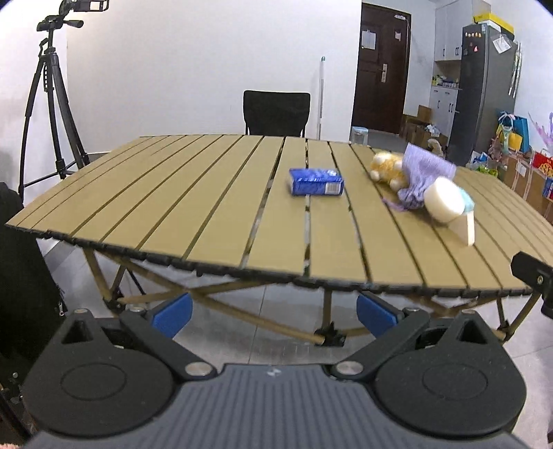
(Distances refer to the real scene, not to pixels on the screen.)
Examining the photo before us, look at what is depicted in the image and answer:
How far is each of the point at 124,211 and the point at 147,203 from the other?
3.6cm

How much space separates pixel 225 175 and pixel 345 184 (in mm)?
202

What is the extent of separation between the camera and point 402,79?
3186mm

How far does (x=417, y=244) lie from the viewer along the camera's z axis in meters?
0.276

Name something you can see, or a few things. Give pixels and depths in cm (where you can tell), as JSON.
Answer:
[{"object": "small yellow plush toy", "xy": [387, 169], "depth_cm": 39.7}, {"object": "tripod", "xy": [52, 104]}]

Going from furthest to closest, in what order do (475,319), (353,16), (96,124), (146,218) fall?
(96,124) → (353,16) → (146,218) → (475,319)

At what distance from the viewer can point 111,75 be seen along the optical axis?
5.187ft

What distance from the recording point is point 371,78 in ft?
10.781

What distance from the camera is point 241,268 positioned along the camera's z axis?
23.3cm

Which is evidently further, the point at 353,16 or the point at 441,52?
the point at 441,52

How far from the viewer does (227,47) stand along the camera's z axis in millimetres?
1471

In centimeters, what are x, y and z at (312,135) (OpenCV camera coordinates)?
(26.5, -69.9, 177.6)

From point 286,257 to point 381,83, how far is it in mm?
4159

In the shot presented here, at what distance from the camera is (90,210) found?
0.311m

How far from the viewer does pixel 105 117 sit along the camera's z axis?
1.798m

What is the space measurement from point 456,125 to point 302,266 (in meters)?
3.210

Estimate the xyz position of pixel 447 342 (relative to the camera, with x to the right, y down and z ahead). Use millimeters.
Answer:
(54, 35, 63)

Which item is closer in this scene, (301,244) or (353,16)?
(301,244)
